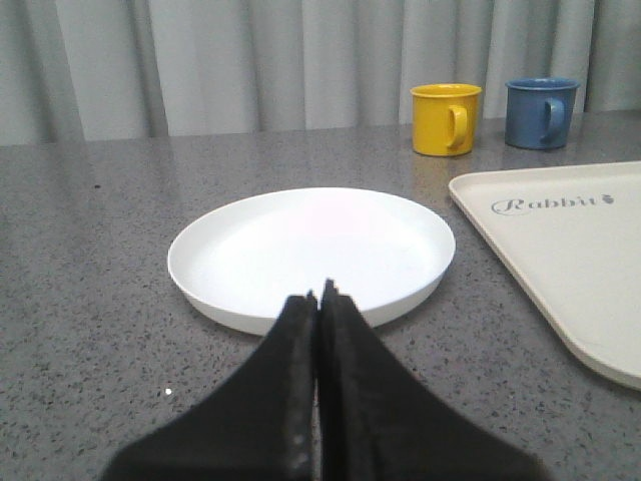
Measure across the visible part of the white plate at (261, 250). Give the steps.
Actual span: about 17.7 cm
Opposite edges: (169, 270), (454, 248)
Span in pixels = sqrt((454 - 169)^2 + (270 - 248)^2) = 286 px
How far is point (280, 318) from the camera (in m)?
0.103
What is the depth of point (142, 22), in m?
0.681
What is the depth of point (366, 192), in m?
0.413
